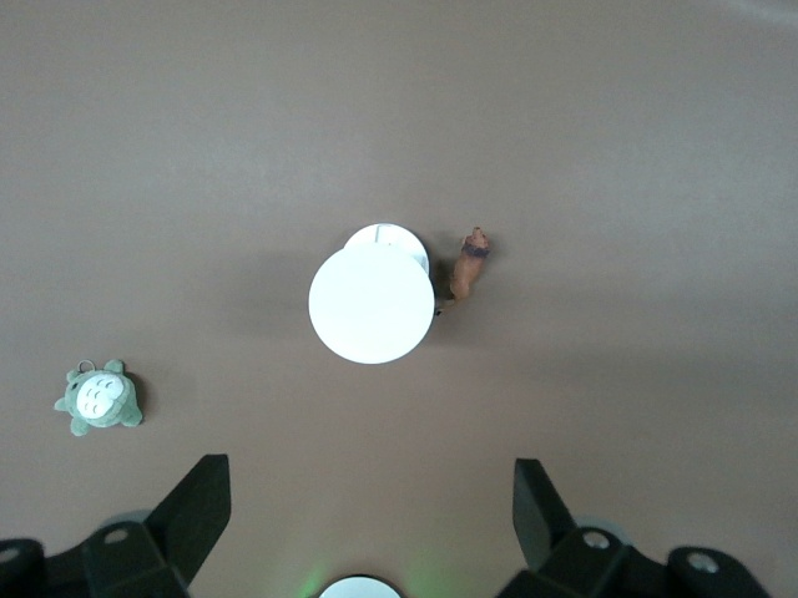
With respect to the gripper tips, the lateral displacement of the white round disc seen at 372,298 is 0.018 metres left.
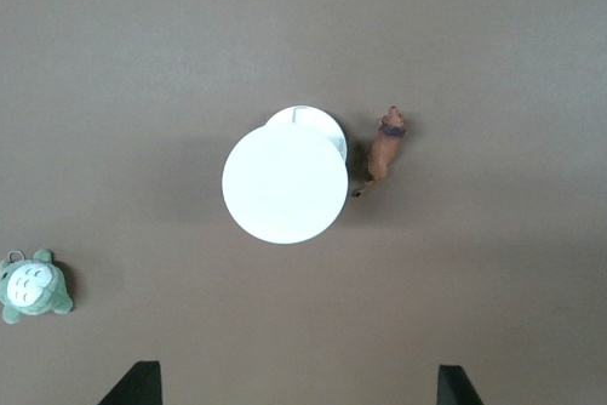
With respect to the gripper tips, the lateral displacement of the white round disc seen at 284,184 is 0.032 metres left.
